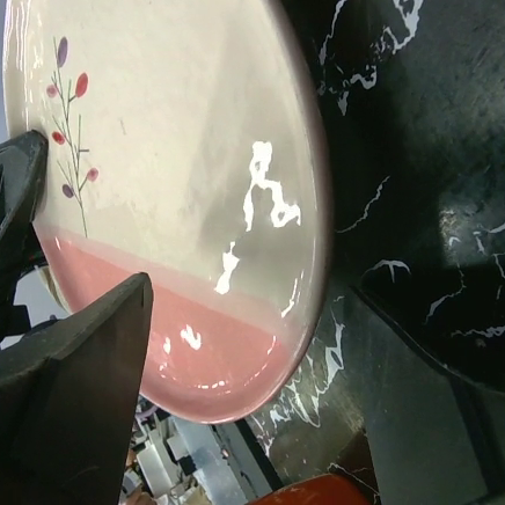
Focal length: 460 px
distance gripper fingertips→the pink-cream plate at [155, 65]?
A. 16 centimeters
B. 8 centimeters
B. 8 centimeters

